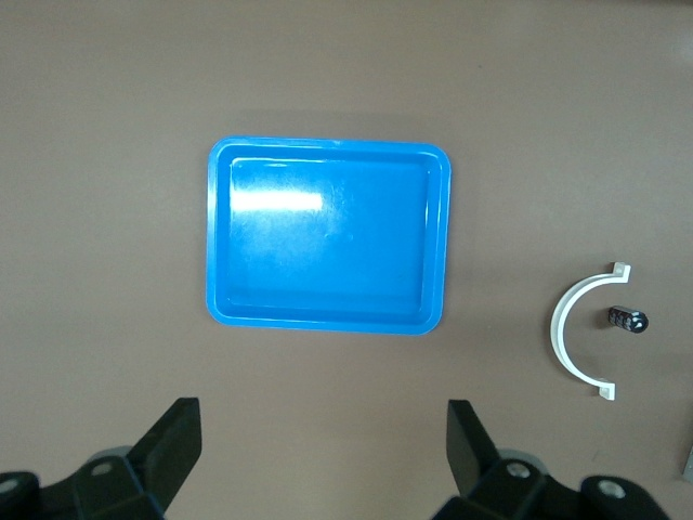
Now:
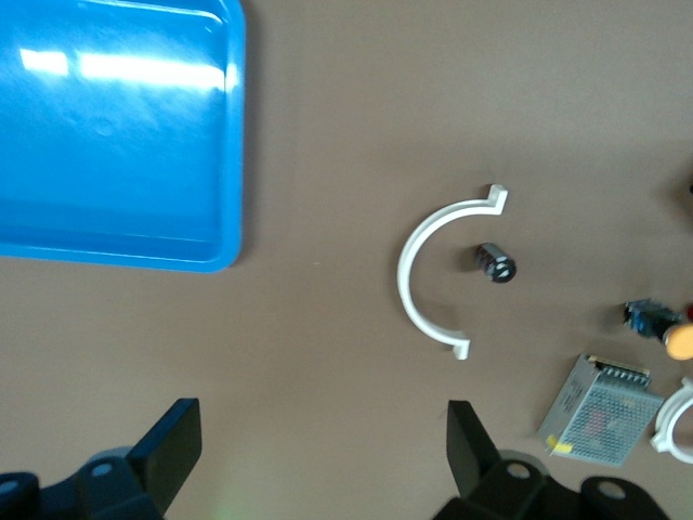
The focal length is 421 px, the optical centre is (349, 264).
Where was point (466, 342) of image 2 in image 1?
[612, 385]
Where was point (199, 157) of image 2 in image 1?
[409, 254]
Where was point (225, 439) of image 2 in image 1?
[413, 484]
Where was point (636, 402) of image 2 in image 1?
out of view
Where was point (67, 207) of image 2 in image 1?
[315, 293]
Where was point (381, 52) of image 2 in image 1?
[531, 181]
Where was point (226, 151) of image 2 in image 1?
[435, 248]
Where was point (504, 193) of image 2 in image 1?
[628, 267]
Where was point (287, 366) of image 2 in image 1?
hidden
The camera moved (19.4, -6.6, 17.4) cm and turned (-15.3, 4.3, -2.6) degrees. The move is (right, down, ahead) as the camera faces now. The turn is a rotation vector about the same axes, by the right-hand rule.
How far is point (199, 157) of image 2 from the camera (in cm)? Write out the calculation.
In image 1: (409, 254)
Lens distortion: small
Corrected for the turn = (409, 254) rotated by (15.3, -4.3, 2.6) degrees = (382, 141)
Shift in x = 382 − 199 = 183 px
Pixels from centre = 382 − 349 = 33 px
Depth = (focal length × move right − pixels from centre × move ahead) ÷ shift = (421 × 19.4 − 33 × 17.4) ÷ 183 = (8167.4 − 574.2) ÷ 183 = 7593.2 ÷ 183 = 41.5 cm
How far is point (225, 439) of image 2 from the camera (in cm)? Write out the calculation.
In image 1: (413, 484)
Lens distortion: small
Corrected for the turn = (413, 484) rotated by (15.3, -4.3, 2.6) degrees = (370, 356)
Shift in x = 370 − 225 = 145 px
Pixels from centre = 370 − 349 = 21 px
Depth = (focal length × move right − pixels from centre × move ahead) ÷ shift = (421 × 19.4 − 21 × 17.4) ÷ 145 = (8167.4 − 365.4) ÷ 145 = 7802 ÷ 145 = 53.8 cm
